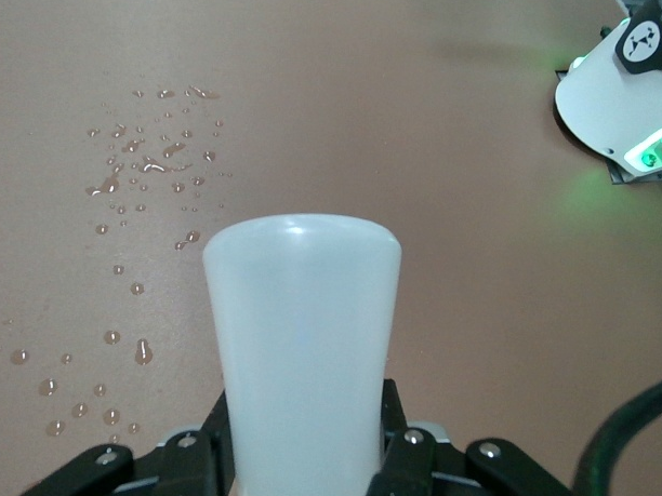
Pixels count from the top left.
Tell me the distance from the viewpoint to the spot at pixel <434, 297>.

Close to 38.6 cm.

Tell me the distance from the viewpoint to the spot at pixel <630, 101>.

Close to 44.5 cm.

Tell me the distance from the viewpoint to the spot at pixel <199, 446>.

Close to 11.3 cm.

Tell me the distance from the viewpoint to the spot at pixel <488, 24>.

Close to 58.7 cm.

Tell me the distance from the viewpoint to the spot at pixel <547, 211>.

Close to 45.8 cm.

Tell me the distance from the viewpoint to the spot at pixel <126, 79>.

Close to 42.6 cm.

